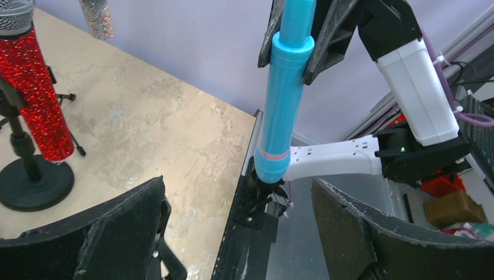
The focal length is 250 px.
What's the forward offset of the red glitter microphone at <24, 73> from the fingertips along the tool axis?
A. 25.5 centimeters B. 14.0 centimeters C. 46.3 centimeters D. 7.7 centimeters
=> B.
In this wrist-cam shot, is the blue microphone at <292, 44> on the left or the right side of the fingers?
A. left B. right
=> B.
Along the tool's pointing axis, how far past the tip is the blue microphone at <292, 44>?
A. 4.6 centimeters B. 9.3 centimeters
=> B.
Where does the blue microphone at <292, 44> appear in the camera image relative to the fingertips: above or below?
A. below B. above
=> B.
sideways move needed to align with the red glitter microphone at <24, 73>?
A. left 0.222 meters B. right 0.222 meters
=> A.
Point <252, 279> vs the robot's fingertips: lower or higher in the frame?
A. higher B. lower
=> B.
